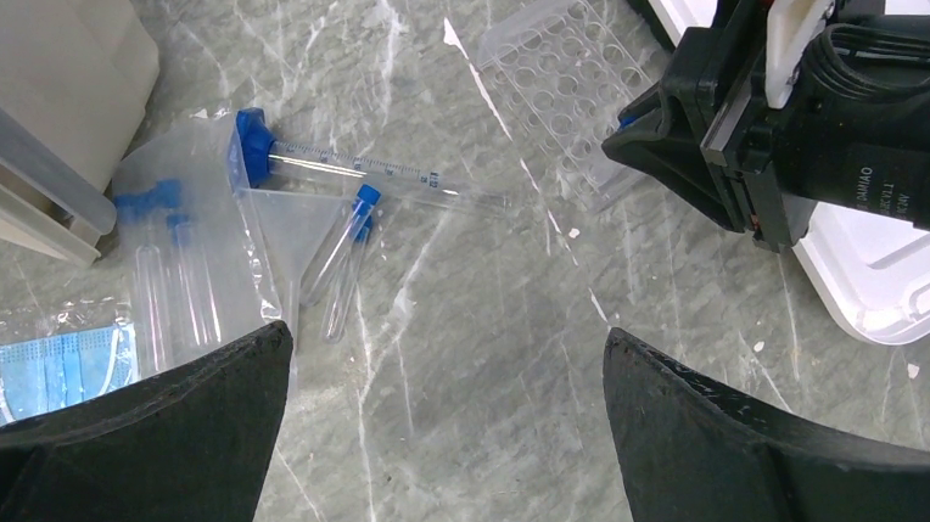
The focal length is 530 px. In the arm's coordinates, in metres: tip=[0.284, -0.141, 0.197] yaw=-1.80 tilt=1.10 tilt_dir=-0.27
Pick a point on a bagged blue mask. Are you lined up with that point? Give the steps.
Bagged blue mask: pixel (51, 368)
Going straight down, the gripper lands at: (439, 364)
Gap right in the image ≈ -0.234 m
Gap up in the image ≈ -0.005 m
Image right, in the arm's axes = (cos(yaw), sin(yaw)) = (cos(-1.80), sin(-1.80)) = (-0.227, -0.974)
Image up, in the arm's axes = (-sin(yaw), cos(yaw)) = (0.974, -0.227)
Move = gap right × image right + gap up × image up = -0.234 × (-0.227, -0.974) + (-0.005) × (0.974, -0.227) = (0.048, 0.229) m
New position = tip + move = (0.284, -0.141) + (0.048, 0.229) = (0.332, 0.088) m
Length of the move = √(0.048² + 0.229²) = 0.234 m
Lined up (within 0.02 m)? 0.234 ≥ 0.02, so no
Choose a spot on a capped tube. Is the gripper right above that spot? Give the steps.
Capped tube: pixel (342, 248)
Going straight down, the gripper lands at: (439, 364)
Gap right in the image ≈ -0.063 m
Gap up in the image ≈ 0.072 m
Image right, in the arm's axes = (cos(yaw), sin(yaw)) = (cos(-1.80), sin(-1.80)) = (-0.227, -0.974)
Image up, in the arm's axes = (-sin(yaw), cos(yaw)) = (0.974, -0.227)
Move = gap right × image right + gap up × image up = -0.063 × (-0.227, -0.974) + 0.072 × (0.974, -0.227) = (0.084, 0.045) m
New position = tip + move = (0.284, -0.141) + (0.084, 0.045) = (0.368, -0.096) m
Length of the move = √(0.084² + 0.045²) = 0.095 m
Lined up (within 0.02 m)? 0.095 ≥ 0.02, so no
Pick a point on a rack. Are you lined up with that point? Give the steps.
Rack: pixel (569, 88)
Going straight down, the gripper lands at: (439, 364)
Gap right in the image ≈ 0.086 m
Gap up in the image ≈ 0.190 m
Image right, in the arm's axes = (cos(yaw), sin(yaw)) = (cos(-1.80), sin(-1.80)) = (-0.227, -0.974)
Image up, in the arm's axes = (-sin(yaw), cos(yaw)) = (0.974, -0.227)
Move = gap right × image right + gap up × image up = 0.086 × (-0.227, -0.974) + 0.190 × (0.974, -0.227) = (0.166, -0.127) m
New position = tip + move = (0.284, -0.141) + (0.166, -0.127) = (0.450, -0.268) m
Length of the move = √(0.166² + (-0.127)²) = 0.209 m
Lined up (within 0.02 m)? 0.209 ≥ 0.02, so no
